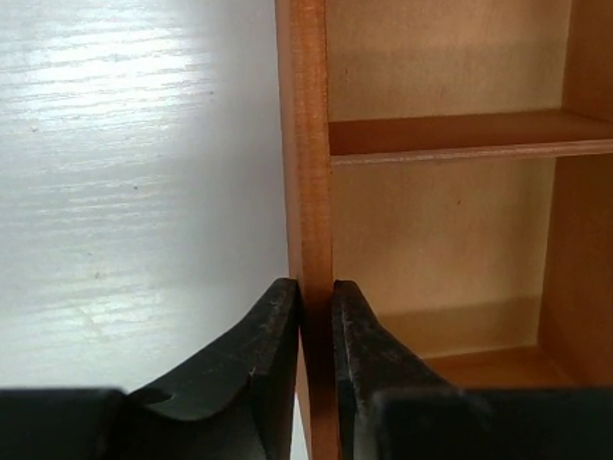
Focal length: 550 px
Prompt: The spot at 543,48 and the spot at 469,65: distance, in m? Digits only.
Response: 0.024

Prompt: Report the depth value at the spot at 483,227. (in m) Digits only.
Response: 0.173

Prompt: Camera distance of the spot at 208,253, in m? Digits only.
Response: 0.169

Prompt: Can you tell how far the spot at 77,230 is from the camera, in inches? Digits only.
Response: 6.4

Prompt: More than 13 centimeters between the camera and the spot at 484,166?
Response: yes

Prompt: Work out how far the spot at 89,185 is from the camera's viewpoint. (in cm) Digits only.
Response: 15.8

